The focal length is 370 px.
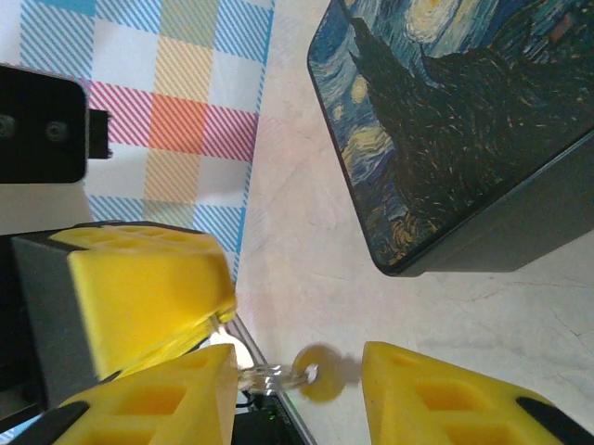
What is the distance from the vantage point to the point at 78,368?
9.9 cm

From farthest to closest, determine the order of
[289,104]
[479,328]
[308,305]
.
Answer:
[289,104] → [308,305] → [479,328]

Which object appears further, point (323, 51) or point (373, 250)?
point (323, 51)

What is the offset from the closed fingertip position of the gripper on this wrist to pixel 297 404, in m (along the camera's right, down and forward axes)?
(0.004, 0.173, 0.324)

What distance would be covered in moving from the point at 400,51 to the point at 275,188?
1.176ft

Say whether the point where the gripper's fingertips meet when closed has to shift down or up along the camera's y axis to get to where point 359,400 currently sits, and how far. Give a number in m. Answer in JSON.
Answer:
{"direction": "down", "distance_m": 0.118}

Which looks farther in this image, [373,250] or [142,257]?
[373,250]

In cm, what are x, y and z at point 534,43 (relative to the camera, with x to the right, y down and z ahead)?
(7.5, -5.6, 11.2)

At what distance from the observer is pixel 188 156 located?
0.63m

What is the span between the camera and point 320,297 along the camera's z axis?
38.5 centimetres

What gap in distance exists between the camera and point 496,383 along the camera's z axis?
6.9 cm

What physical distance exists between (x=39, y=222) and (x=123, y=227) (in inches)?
1.52

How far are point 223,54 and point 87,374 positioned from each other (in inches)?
24.11

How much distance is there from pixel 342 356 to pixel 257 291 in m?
0.24

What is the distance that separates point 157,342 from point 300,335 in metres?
0.34

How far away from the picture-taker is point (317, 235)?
39.7 cm

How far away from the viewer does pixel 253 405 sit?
19.44 inches

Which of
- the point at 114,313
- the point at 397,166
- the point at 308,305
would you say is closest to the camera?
the point at 114,313

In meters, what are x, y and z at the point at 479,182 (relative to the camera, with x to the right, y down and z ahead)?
(0.065, -0.014, 0.126)

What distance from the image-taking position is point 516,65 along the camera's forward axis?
0.12 metres

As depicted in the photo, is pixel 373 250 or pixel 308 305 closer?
pixel 373 250

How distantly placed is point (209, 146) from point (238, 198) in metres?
0.11

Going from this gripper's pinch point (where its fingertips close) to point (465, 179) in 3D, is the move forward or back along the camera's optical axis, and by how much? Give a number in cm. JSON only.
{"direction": "forward", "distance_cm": 3.9}

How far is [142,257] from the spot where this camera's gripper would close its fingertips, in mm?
49

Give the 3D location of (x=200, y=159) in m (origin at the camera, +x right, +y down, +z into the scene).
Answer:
(-0.160, -0.112, 0.637)

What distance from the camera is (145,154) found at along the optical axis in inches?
23.54

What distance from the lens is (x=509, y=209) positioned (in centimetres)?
12.5
